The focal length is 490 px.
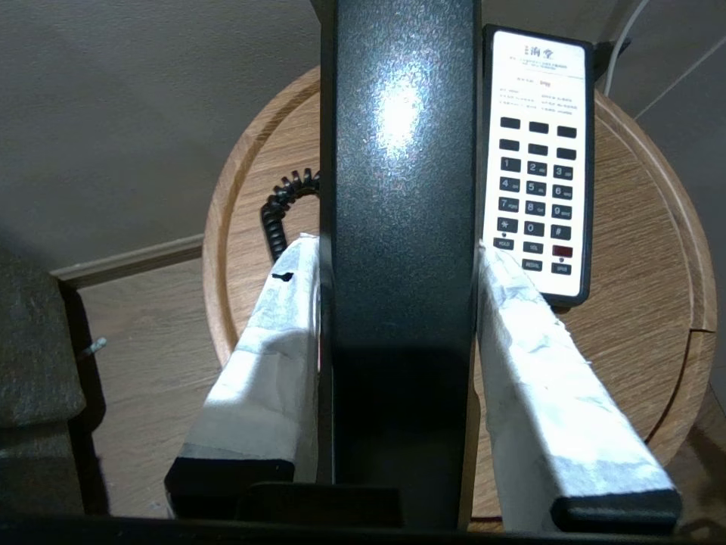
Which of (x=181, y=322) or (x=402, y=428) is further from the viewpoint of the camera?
(x=181, y=322)

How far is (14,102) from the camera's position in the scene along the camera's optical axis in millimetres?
463

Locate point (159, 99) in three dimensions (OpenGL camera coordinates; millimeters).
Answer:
(-222, 189, -528)

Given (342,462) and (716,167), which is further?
(716,167)

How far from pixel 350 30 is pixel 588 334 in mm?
347

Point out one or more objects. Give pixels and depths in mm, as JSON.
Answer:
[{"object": "handset", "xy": [398, 189], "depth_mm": 89}]

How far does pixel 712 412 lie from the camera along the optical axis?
1.000 m

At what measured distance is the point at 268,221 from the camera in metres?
0.360

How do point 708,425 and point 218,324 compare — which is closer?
point 218,324

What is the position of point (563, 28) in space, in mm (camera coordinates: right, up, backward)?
(252, 307, -621)

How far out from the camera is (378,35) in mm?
87

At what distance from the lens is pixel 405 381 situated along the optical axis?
0.091m

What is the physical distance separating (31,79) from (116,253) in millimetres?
474

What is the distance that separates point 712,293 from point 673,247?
4.5 cm

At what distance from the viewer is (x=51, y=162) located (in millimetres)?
568

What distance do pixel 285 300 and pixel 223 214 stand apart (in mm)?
291

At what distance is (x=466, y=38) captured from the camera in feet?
0.297

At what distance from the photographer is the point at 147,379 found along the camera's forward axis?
0.905m
